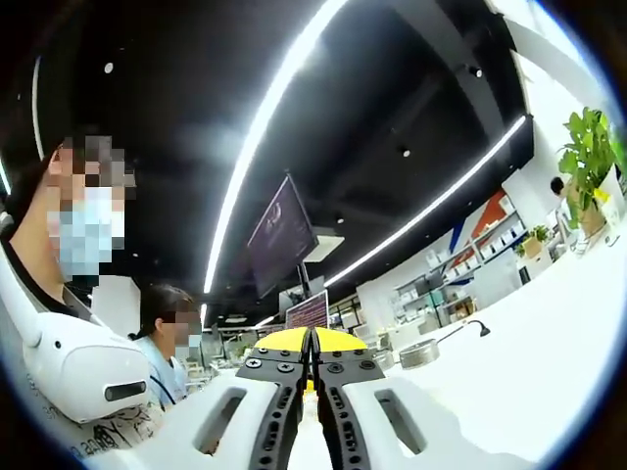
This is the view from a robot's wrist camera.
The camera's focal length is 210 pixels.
is pixel (475, 244) more distant from the lens than pixel (236, 203)
Yes.
If you stretched a string from pixel (202, 259) straight to pixel (236, 203), how long would it be (m)? Roughly is fine. Digits only.
1.6
Estimate depth: pixel (346, 319). Answer in m. Roughly is fine. Digits only.
4.9
Let me know the depth of pixel (401, 150). Answer in m. Roughly is fine. Digits only.
2.4
Checking: how far is pixel (193, 134) from my camera right now (m)? Roughly is fine. Digits only.
1.7
What distance separates pixel (202, 259) from the camera (m)? Roughly is fine. Digits only.
3.5
